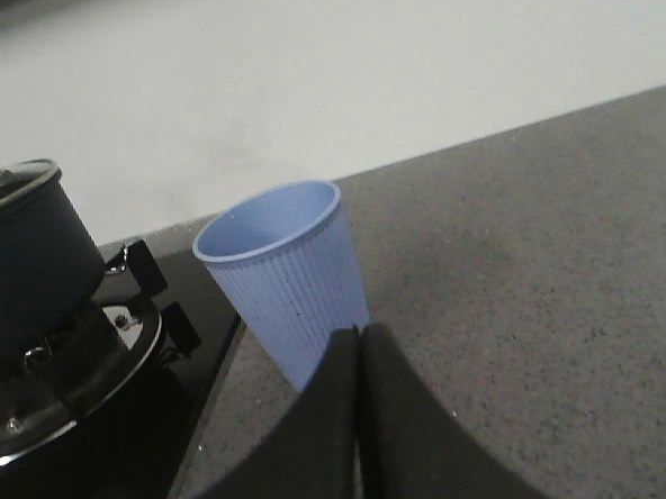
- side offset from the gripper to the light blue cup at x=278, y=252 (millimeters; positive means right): -39
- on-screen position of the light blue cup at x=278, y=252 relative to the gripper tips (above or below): above
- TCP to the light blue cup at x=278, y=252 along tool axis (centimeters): 13.7
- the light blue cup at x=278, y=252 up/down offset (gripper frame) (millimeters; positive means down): 35
